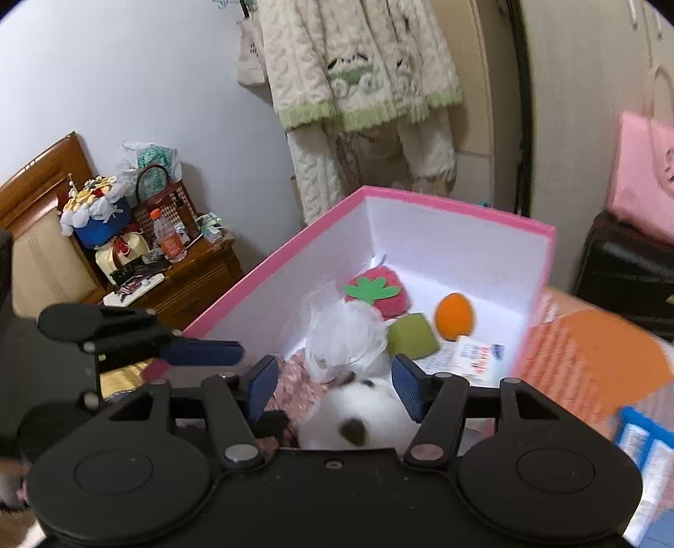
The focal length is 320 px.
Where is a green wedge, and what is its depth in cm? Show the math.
Position in the image: (413, 337)
Edge pixels: (401, 316), (418, 359)
Size in pixels = √((418 − 401)² + (359 − 316)²) = 46 px
Actual size ≈ 4.2 cm
Distance = focal length × actual size ÷ size in pixels = 320 × 4.2 ÷ 46 = 29.2 cm
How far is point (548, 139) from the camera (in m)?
0.634
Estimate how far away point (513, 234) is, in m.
0.243
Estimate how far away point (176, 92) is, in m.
0.899
